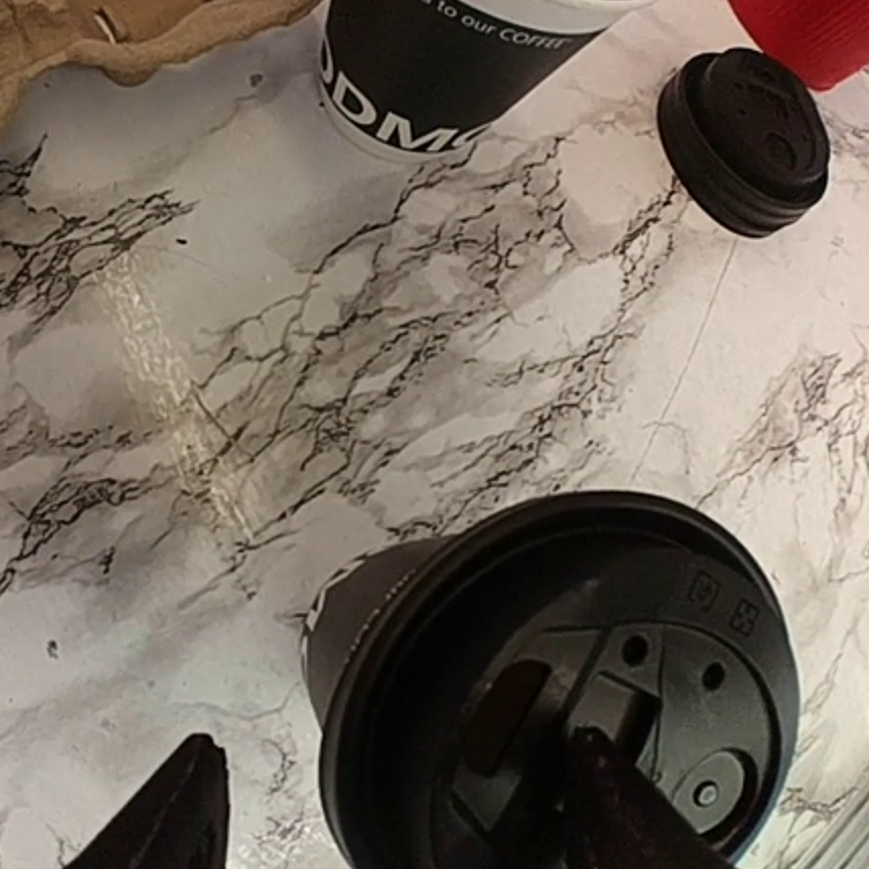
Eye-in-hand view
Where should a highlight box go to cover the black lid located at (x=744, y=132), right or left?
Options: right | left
right
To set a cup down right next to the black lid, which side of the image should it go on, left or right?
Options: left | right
right
